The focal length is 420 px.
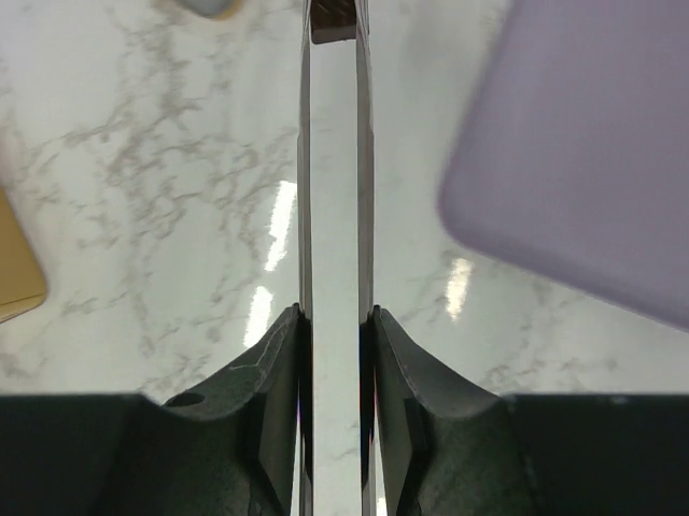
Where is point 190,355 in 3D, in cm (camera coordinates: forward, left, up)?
(34.4, 12.5, -7.9)

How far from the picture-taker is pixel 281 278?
32.2cm

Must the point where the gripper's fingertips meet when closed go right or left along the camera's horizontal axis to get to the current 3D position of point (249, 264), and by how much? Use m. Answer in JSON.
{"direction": "left", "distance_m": 0.070}

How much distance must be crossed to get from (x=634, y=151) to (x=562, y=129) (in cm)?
4.7

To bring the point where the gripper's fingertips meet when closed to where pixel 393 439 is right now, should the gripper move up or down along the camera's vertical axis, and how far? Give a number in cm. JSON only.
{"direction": "down", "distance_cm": 1.9}

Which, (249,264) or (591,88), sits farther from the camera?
(249,264)

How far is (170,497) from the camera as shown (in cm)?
4.2

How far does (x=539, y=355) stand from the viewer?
0.299m

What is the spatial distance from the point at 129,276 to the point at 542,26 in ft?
1.154

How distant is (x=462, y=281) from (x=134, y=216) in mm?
259

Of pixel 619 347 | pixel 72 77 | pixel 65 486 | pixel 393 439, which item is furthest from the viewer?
pixel 72 77

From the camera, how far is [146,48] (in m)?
0.313

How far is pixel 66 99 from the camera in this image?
0.329 meters

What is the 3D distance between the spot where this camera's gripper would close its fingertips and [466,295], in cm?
17.7

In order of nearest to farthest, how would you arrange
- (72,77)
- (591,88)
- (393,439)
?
(393,439) < (591,88) < (72,77)

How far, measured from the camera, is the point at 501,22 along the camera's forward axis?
271mm

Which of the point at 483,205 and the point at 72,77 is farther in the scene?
the point at 72,77

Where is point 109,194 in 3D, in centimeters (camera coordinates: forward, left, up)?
(33.5, 18.7, 5.2)

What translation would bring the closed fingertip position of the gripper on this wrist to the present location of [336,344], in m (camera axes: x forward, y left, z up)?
(0.170, 0.003, -0.044)

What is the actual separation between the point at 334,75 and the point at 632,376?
29.5 centimetres

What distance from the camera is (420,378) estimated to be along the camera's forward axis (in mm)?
85

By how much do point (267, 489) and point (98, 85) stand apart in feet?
1.153

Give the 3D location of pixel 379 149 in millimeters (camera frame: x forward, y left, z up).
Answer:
(296, -26, 77)

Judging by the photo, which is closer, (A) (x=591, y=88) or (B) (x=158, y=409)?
(B) (x=158, y=409)

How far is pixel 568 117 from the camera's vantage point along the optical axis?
0.891 feet

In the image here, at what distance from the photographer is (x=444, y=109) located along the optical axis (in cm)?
28.5

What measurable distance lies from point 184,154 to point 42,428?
0.317 metres
